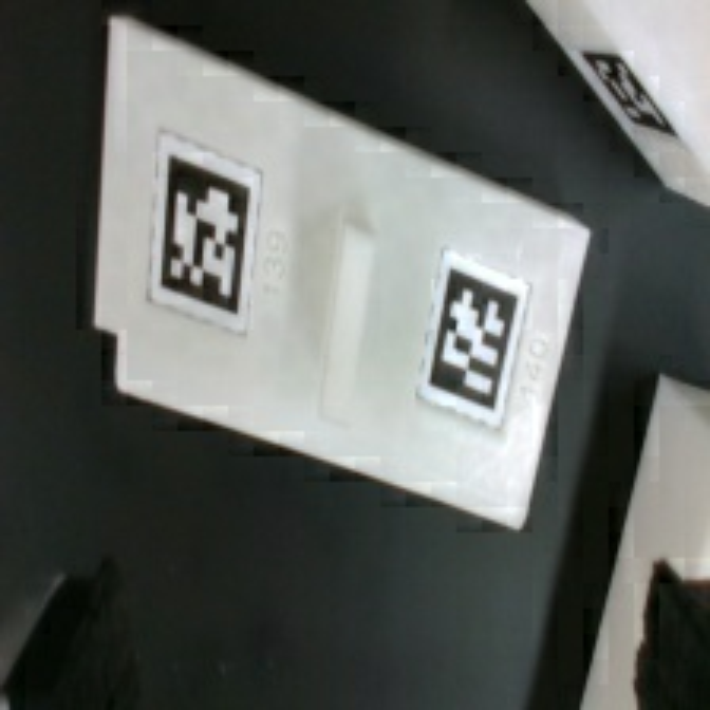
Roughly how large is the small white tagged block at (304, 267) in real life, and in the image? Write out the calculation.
True span: about 12.3 cm
Edge pixels: (104, 198), (559, 356)
Span in the image = sqrt((559 - 104)^2 + (356 - 198)^2) = 482 px
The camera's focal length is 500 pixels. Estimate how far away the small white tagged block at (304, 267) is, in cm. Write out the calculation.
Distance from the camera = focal length * true span / span in the image = 500 * 12.3 / 482 = 12.8 cm
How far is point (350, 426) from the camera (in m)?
0.142
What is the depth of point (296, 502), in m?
0.159
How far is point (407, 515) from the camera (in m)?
0.163
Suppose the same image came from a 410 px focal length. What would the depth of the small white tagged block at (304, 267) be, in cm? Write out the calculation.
Distance from the camera = focal length * true span / span in the image = 410 * 12.3 / 482 = 10.5 cm
